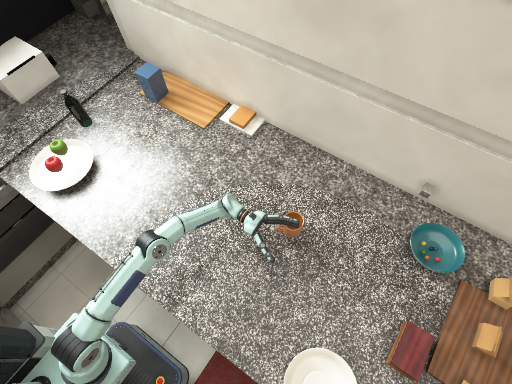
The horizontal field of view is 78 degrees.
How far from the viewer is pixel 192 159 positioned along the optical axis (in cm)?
165.4

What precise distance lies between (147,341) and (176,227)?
3.550ft

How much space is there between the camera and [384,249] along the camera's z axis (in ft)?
4.556

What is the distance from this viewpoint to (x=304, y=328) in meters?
1.245

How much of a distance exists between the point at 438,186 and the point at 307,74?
75.1 cm

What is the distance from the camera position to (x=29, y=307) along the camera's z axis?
222.0cm

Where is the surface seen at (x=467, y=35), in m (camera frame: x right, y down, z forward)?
(0.594, -0.439, 0.882)

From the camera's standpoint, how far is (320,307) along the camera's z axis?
1.281m

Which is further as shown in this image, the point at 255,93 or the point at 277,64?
the point at 255,93

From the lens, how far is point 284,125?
66.55 inches

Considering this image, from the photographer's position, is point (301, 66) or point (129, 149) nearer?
point (301, 66)

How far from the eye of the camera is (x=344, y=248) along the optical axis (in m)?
1.397

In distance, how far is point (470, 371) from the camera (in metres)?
1.139

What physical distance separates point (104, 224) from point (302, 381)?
3.588 feet

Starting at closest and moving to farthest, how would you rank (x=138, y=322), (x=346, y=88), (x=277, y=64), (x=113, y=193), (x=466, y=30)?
(x=466, y=30) < (x=346, y=88) < (x=277, y=64) < (x=113, y=193) < (x=138, y=322)

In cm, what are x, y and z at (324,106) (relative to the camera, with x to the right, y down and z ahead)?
(30.8, -38.4, 141.1)

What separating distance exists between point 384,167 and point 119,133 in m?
1.411

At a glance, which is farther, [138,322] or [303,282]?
[138,322]

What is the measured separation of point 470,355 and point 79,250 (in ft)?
8.170

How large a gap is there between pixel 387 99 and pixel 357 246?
2.068ft

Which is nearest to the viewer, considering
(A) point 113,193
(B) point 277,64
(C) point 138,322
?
(B) point 277,64

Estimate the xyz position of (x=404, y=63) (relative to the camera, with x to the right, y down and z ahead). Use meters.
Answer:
(0.495, -0.429, 1.048)

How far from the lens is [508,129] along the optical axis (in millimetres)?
1013
